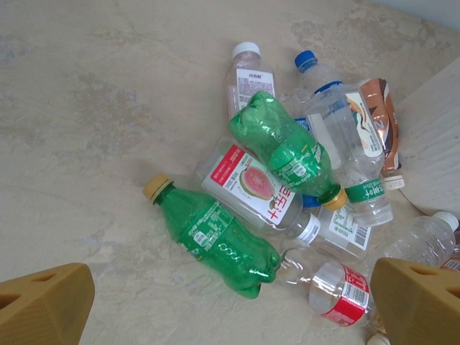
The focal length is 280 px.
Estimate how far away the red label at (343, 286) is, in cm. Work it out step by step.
True size ≈ 5.7 cm
Endpoints: (327, 317), (352, 270)
Apparent size = √((352 - 327)² + (317 - 270)²) = 53 px
Depth = focal length · true size / apparent size = 280 · 5.7 / 53 = 30.1 cm
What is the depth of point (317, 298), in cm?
29.2
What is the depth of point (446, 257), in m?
0.366
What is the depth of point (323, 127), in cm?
34.8
